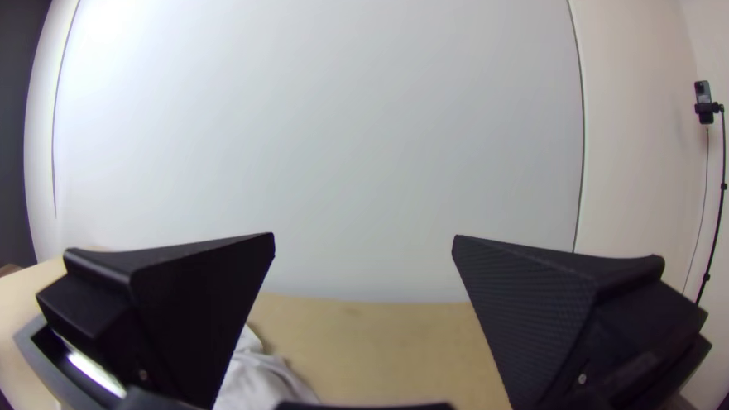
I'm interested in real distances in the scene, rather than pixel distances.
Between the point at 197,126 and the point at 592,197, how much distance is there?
1.027 meters

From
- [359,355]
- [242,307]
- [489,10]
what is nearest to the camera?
[242,307]

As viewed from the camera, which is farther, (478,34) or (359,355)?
(478,34)

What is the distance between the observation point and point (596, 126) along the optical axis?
543 mm

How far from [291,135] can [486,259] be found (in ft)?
1.804

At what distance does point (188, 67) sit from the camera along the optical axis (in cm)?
54.8

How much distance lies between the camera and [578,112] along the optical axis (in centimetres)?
54.3

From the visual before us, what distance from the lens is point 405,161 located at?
578mm

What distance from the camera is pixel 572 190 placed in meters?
0.582

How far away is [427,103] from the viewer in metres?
0.554

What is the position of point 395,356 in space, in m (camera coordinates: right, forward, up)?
(0.049, 0.414, -0.249)

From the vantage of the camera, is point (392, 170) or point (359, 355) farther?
point (392, 170)

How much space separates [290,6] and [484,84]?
0.480 m

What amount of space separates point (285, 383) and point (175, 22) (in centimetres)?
86.3

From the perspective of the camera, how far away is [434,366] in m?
0.384

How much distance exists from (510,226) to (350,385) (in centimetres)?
48.1

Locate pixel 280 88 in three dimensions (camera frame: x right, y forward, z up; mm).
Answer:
(-183, 556, 249)

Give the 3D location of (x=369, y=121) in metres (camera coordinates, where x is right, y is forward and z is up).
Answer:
(0.010, 0.564, 0.171)

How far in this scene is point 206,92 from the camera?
1.837 ft

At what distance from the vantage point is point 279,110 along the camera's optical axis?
0.565 m

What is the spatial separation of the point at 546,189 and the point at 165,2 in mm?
1168

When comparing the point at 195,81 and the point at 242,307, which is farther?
the point at 195,81

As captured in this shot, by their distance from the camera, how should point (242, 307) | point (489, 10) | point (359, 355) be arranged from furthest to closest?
point (489, 10) → point (359, 355) → point (242, 307)
